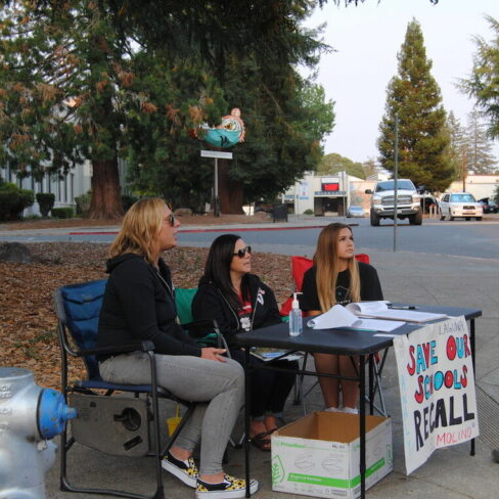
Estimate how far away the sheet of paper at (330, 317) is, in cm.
407.0
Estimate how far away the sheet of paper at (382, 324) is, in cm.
410.2
